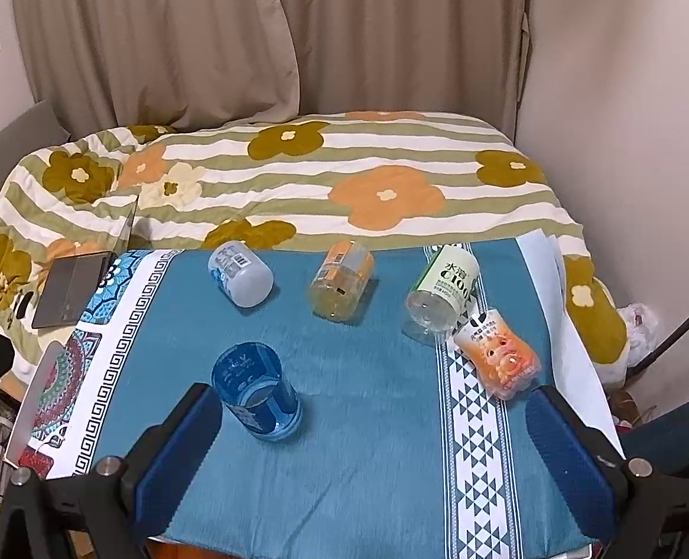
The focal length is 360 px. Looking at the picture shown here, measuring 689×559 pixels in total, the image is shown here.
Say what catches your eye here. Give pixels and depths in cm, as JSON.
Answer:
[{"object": "teal cloth", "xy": [370, 414], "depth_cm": 34.3}]

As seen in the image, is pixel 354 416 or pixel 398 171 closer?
pixel 354 416

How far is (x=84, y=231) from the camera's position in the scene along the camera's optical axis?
0.928 m

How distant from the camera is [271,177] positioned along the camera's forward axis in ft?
3.283

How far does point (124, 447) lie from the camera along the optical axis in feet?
1.059

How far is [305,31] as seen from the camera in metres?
1.152

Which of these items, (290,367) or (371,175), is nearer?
(290,367)

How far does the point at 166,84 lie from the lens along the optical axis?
1280mm

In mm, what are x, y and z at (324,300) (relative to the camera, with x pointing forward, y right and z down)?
(408, -22, 23)

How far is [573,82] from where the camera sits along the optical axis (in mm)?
833

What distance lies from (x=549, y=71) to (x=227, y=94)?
1.223 m

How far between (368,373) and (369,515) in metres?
0.150

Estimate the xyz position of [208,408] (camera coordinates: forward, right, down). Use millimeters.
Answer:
(100, -42, 39)

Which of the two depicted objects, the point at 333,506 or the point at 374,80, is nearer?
the point at 333,506

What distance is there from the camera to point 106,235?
927mm

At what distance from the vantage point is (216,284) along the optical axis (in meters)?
0.484

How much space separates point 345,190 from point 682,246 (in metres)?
0.833

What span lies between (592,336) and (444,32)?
4.038ft
